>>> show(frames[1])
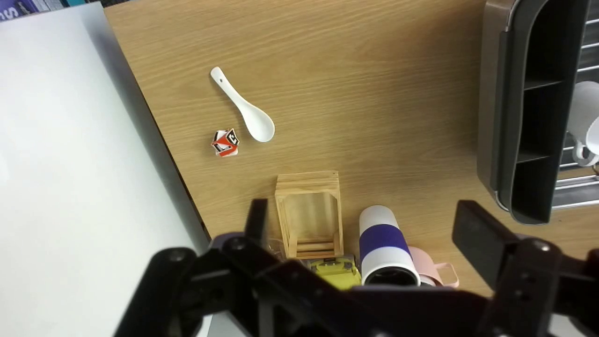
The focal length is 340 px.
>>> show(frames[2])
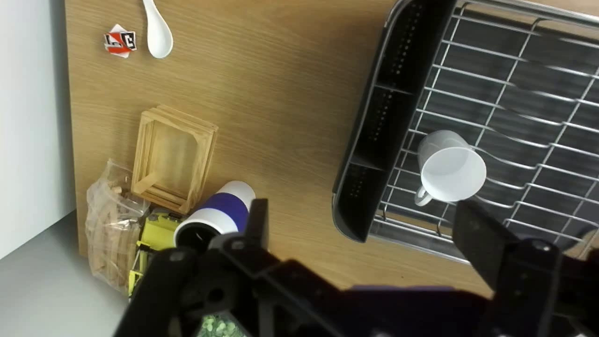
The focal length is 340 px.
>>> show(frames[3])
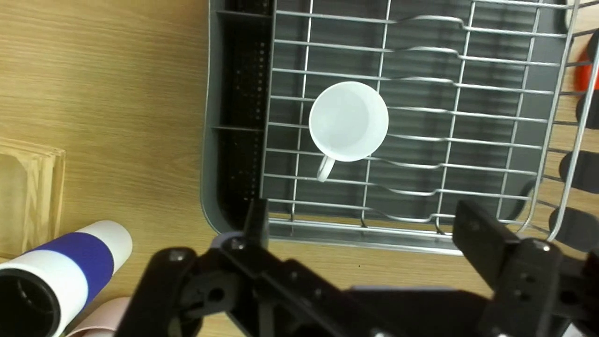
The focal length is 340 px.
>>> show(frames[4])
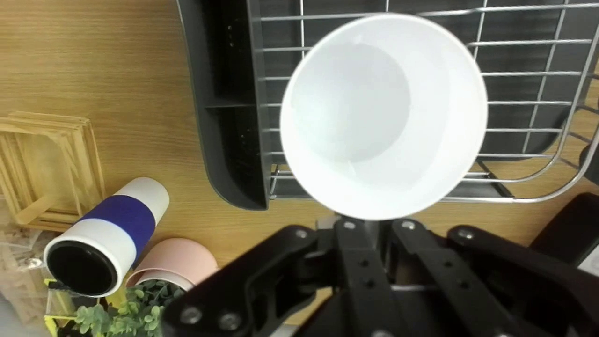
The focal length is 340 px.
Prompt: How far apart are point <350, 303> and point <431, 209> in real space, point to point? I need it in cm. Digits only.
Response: 46.1

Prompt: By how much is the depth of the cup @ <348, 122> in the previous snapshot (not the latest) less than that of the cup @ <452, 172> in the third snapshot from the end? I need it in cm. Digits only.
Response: 10.3

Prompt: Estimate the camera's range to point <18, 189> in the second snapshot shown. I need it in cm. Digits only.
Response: 69.6

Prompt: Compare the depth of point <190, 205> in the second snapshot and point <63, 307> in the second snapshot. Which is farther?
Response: point <63, 307> in the second snapshot

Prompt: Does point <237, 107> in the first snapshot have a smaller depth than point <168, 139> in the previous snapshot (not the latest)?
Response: No.

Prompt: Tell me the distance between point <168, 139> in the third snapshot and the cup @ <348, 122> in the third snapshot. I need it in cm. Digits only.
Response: 25.7

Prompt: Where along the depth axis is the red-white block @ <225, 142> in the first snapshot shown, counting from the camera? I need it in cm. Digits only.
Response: 56.5

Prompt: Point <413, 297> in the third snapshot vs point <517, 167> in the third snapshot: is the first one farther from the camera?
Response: No.

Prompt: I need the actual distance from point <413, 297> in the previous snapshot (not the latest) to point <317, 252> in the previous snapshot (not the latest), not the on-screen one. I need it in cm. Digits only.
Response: 40.2

